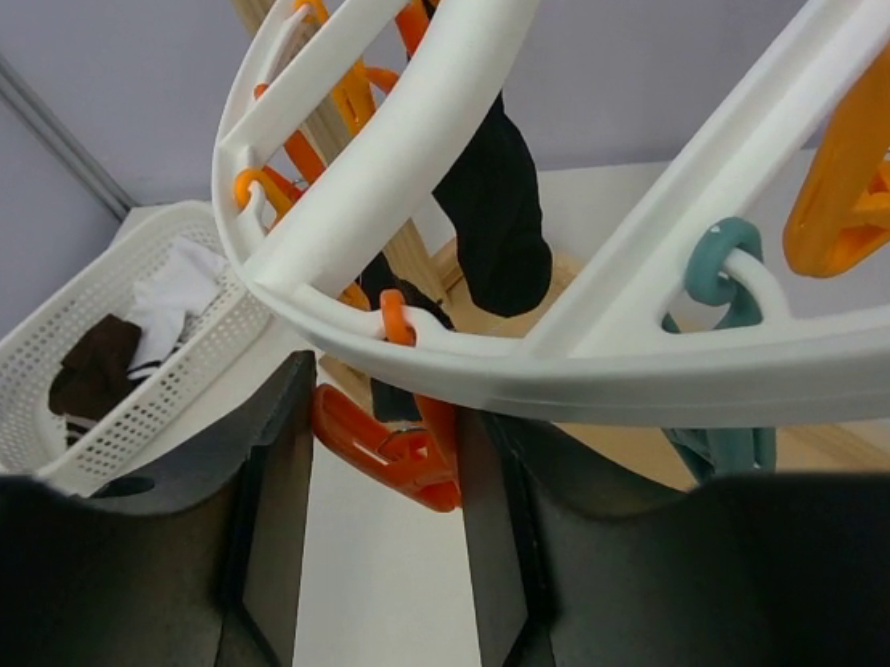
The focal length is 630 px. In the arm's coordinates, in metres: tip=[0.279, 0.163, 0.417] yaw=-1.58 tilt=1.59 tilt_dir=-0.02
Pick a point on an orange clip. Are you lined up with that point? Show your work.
Orange clip: at (844, 217)
Where the gripper would land if lowered straight down: (384, 370)
Gap right in the image ≈ 0.106 m
Gap up in the image ≈ 0.017 m
Image right, in the arm's axes = (cos(yaw), sin(yaw)) = (cos(-1.58), sin(-1.58)) = (-0.009, -1.000)
Image up, in the arm's axes = (-sin(yaw), cos(yaw)) = (1.000, -0.009)
Move = gap right * image right + gap up * image up = 0.106 * (-0.009, -1.000) + 0.017 * (1.000, -0.009) = (0.016, -0.106) m
Goal = tip + move = (0.279, 0.163) + (0.016, -0.106) = (0.295, 0.057) m
Distance to move = sqrt(0.016^2 + (-0.106)^2) = 0.107 m
Lined up (within 0.02 m)? 0.107 >= 0.02, so no
